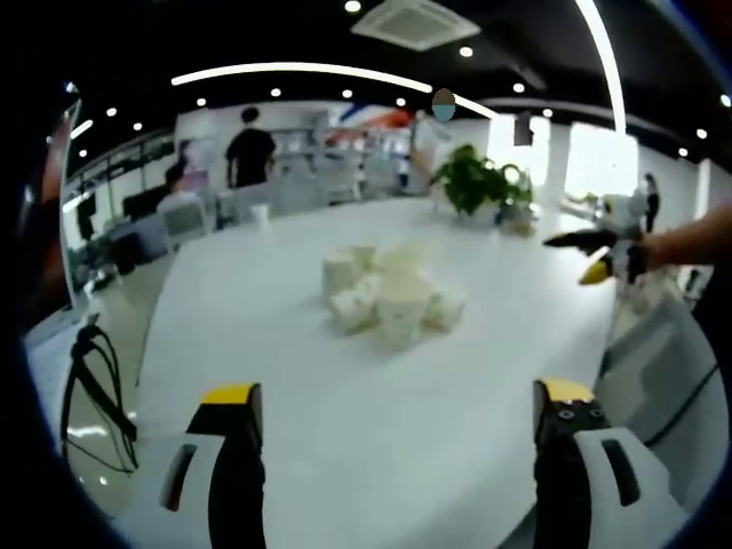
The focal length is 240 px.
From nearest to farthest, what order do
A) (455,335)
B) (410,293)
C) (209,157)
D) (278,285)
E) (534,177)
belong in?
(410,293) < (455,335) < (278,285) < (209,157) < (534,177)

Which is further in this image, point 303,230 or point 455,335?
point 303,230

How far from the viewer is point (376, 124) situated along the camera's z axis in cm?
487.5

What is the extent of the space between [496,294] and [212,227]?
1396 millimetres

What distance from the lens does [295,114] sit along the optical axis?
387.3 centimetres

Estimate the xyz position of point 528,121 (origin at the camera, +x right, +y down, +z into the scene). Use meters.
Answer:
(1.251, -1.441, 1.600)

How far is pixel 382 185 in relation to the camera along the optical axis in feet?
9.130

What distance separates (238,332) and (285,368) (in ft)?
0.409

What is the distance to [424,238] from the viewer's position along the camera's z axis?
0.743m

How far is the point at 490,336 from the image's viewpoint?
1.129 ft

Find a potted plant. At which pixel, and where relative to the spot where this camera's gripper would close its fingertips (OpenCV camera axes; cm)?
(475,181), offset (29.4, -39.5, 63.6)

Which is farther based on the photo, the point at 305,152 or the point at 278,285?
the point at 305,152

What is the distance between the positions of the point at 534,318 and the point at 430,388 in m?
0.250

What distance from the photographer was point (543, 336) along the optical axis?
0.338m

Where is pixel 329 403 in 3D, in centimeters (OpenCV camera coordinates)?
(-6.8, 13.6, 24.1)

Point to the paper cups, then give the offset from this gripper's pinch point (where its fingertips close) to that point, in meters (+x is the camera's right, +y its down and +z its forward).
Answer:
(387, 297), offset (-0.002, -0.030, 0.163)

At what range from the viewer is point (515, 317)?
0.388 metres

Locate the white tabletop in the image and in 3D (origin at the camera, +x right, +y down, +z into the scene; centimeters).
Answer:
(343, 435), at (-4.7, 15.5, 20.7)

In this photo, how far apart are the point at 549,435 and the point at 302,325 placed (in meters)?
0.357

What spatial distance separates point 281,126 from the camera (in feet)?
12.537
